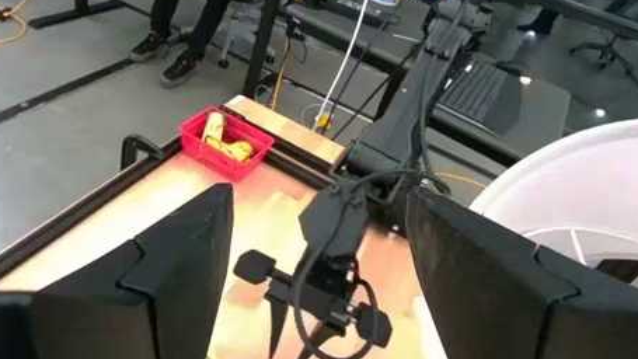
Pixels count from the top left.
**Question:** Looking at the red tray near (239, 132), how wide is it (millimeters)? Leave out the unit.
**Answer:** 160

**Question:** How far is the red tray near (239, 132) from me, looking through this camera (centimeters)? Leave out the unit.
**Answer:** 90.3

